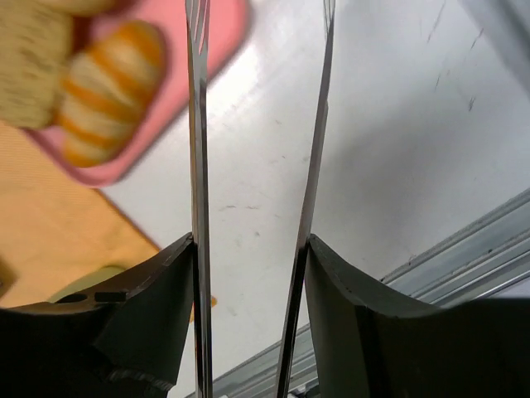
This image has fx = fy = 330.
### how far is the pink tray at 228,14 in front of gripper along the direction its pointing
17.6 centimeters.

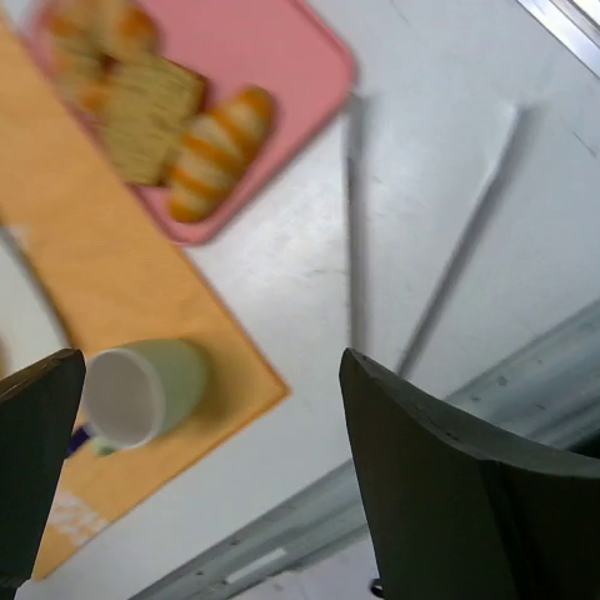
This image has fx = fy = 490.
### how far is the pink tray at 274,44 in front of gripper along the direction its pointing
34.7 centimeters.

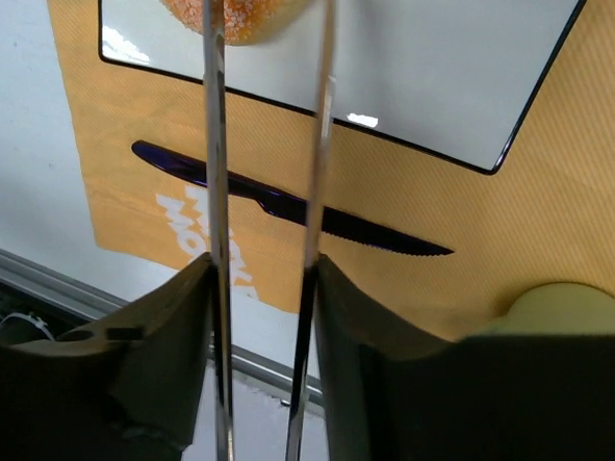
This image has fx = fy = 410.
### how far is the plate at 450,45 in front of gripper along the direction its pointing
8.5 centimeters.

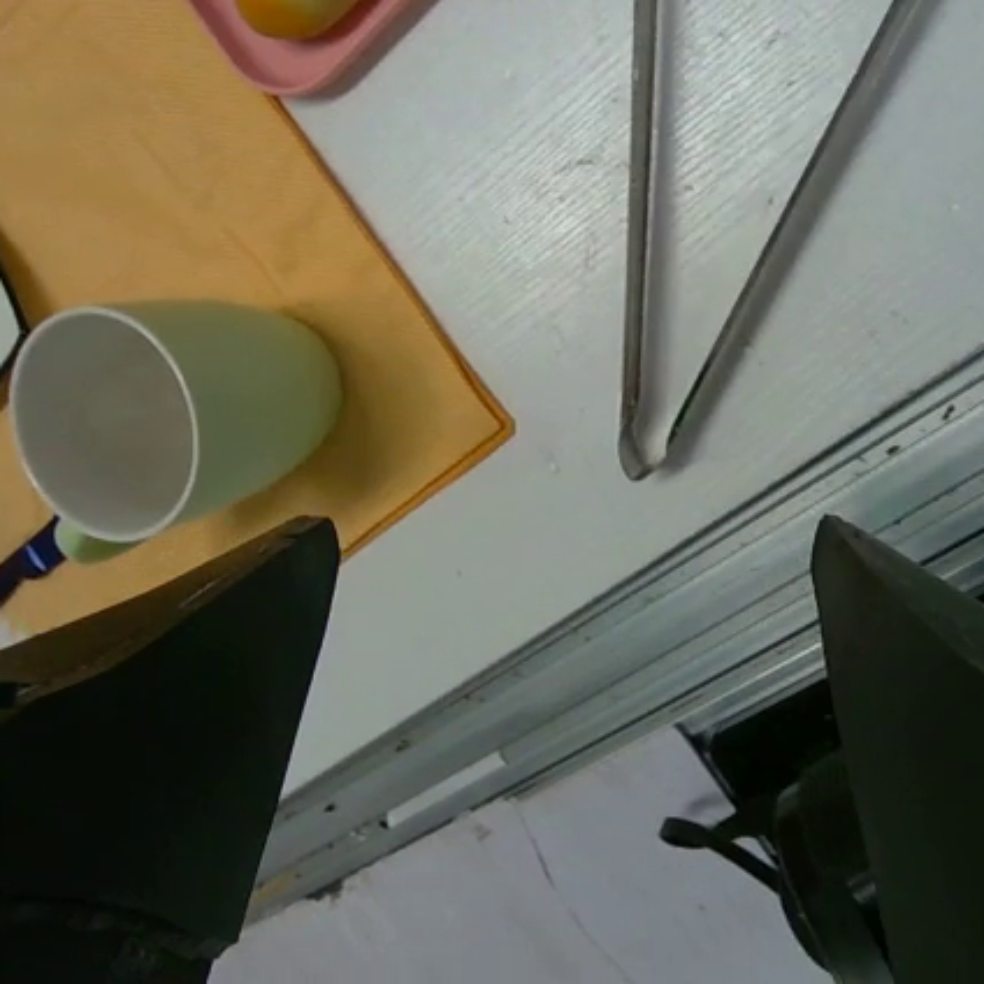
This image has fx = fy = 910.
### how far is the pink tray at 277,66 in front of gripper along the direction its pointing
26.8 centimeters.

